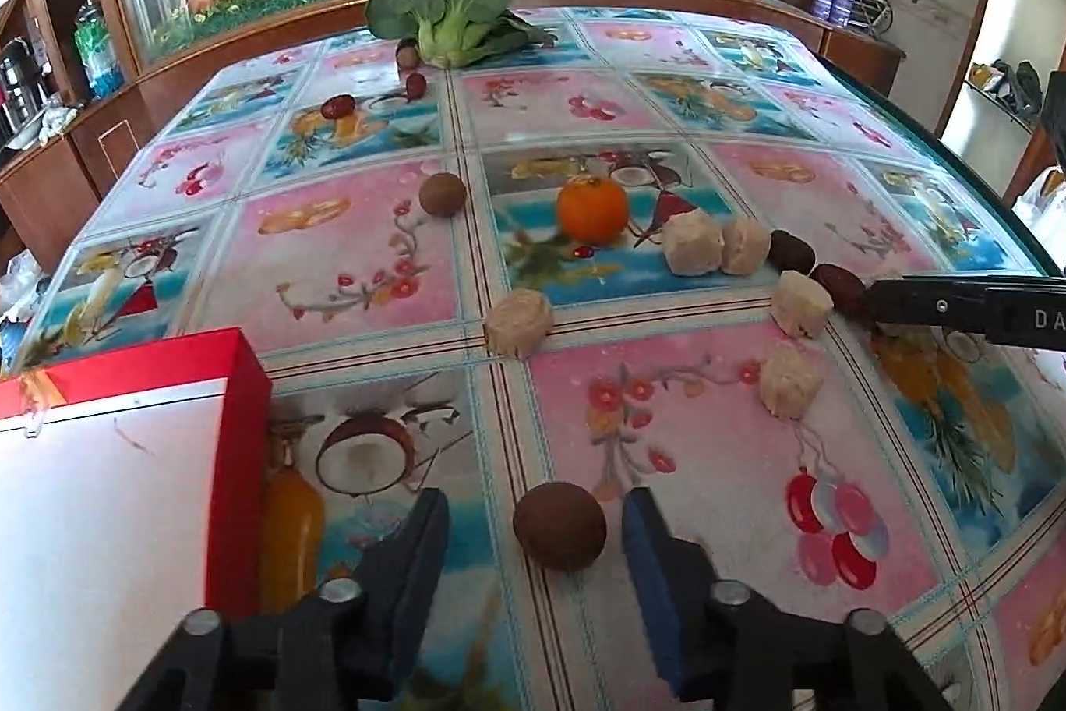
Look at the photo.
[request] relative to the camera, is the leafy green vegetable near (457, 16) farther or closer than the orange near (591, 206)?
[reply] farther
[request] The orange near (591, 206) remains still. In the picture, must the brown round fruit near (557, 520) travel down or up to get to it?
[reply] up
[request] Quick one: the brown round fruit near (557, 520) wider than 4.8 centimeters?
[reply] no
[request] As the frame is displayed, does the orange near (591, 206) sit down or up from the leafy green vegetable?
[reply] down
